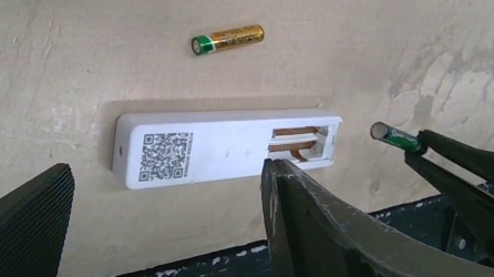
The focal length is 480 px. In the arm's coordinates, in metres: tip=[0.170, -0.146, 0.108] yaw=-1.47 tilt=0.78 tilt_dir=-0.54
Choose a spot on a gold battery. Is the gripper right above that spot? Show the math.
Gold battery: at (227, 40)
Spot straight below the gripper: (76, 93)
Offset right in the image ≈ 0.082 m
Offset up in the image ≈ 0.022 m
Image right, in the arm's axes = (cos(yaw), sin(yaw)) = (cos(-1.47), sin(-1.47)) = (0.101, -0.995)
Image up, in the arm's axes = (-sin(yaw), cos(yaw)) = (0.995, 0.101)
Move = offset right × image right + offset up × image up = 0.082 × (0.101, -0.995) + 0.022 × (0.995, 0.101) = (0.030, -0.079) m
New position = tip + move = (0.170, -0.146) + (0.030, -0.079) = (0.200, -0.225) m
Length of the move = √(0.030² + (-0.079)²) = 0.085 m
Lined up (within 0.02 m)? 0.085 ≥ 0.02, so no
